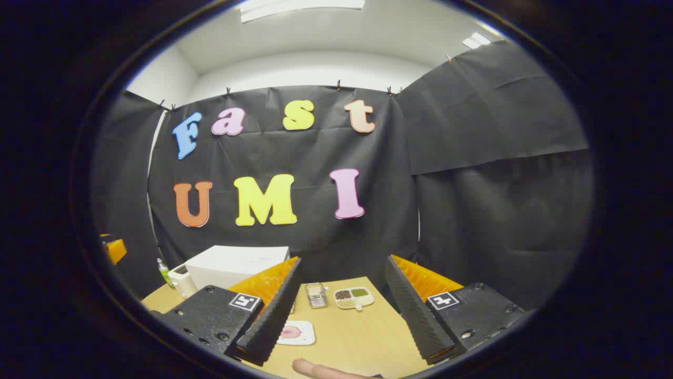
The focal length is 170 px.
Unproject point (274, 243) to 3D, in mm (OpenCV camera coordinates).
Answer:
(-350, 317, 877)

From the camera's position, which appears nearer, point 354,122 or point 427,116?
point 427,116

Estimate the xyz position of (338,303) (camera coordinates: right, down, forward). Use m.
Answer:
(0.008, 0.541, 0.599)

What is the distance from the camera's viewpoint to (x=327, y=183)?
956mm

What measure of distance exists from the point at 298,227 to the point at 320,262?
0.912 ft

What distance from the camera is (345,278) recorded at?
0.96m

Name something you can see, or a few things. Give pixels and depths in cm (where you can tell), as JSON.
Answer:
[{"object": "table", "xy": [362, 337]}, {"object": "white appliance", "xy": [181, 280]}, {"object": "microwave", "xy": [236, 265], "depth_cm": 50.0}, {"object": "metal container", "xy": [315, 293], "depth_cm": 64.4}]

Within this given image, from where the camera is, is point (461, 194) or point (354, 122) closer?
point (461, 194)

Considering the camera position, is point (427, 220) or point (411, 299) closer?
point (411, 299)

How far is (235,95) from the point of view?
828 mm

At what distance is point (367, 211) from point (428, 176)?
0.45 meters

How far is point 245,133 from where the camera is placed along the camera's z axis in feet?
2.84

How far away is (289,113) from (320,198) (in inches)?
24.68

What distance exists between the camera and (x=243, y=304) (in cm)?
6.1

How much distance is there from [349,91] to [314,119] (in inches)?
15.27

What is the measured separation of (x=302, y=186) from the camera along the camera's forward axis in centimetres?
93.5

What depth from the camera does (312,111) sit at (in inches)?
37.88

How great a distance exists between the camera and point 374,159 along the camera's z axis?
99.7 centimetres
